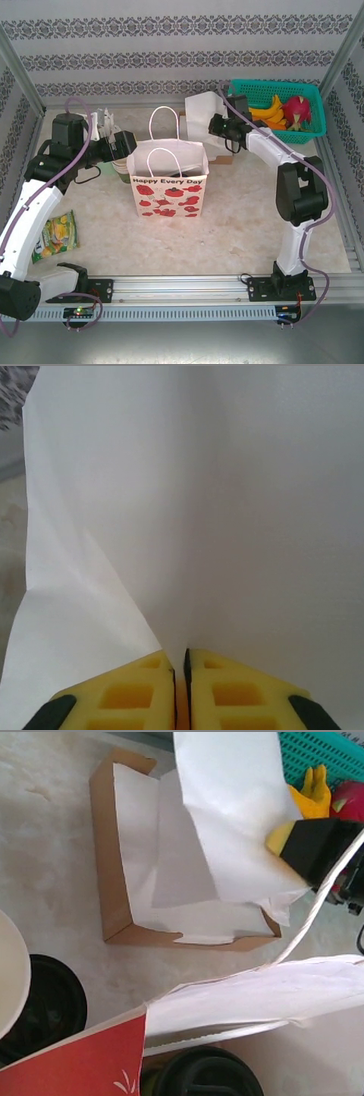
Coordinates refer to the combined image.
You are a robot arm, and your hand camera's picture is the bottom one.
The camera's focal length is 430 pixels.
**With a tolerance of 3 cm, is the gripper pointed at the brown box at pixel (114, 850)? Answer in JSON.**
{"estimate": false}

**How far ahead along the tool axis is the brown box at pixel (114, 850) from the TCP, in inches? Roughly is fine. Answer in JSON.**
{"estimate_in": 14}

